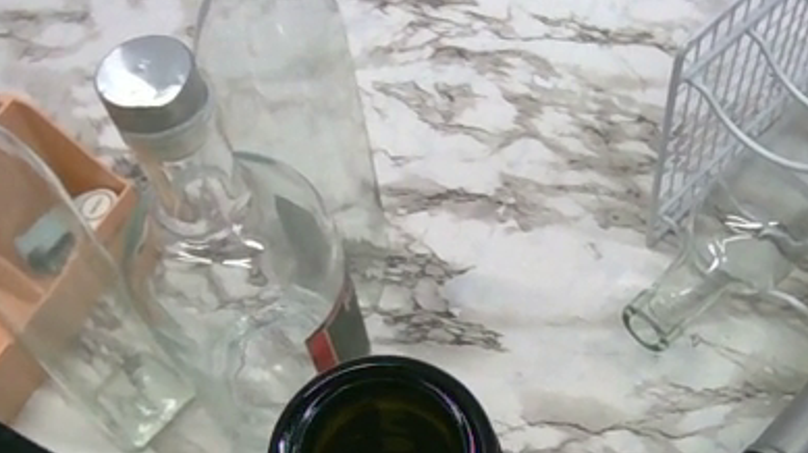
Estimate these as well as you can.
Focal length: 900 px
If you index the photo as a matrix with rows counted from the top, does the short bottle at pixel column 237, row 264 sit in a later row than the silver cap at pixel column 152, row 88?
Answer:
Yes
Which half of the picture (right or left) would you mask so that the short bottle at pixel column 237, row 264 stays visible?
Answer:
Right
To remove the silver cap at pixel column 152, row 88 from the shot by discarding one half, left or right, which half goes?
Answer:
Left
